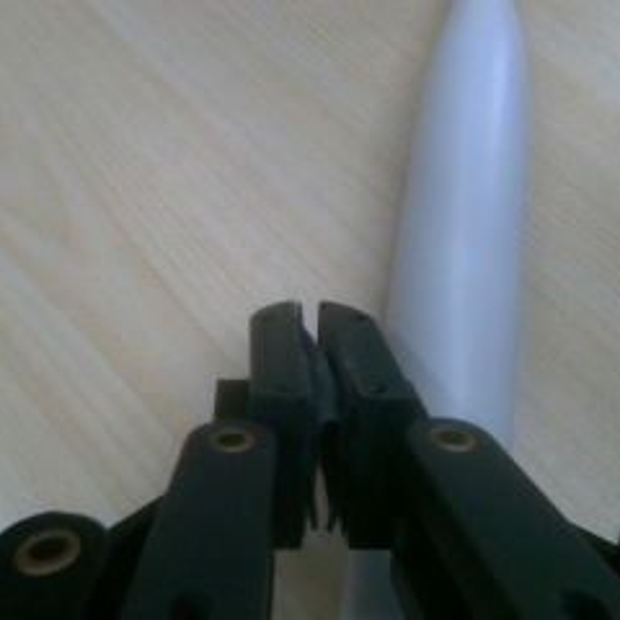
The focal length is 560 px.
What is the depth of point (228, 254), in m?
0.133
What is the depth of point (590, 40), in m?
0.157
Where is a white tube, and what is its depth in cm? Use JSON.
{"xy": [455, 293], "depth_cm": 9.7}
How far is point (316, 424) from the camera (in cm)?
7.8
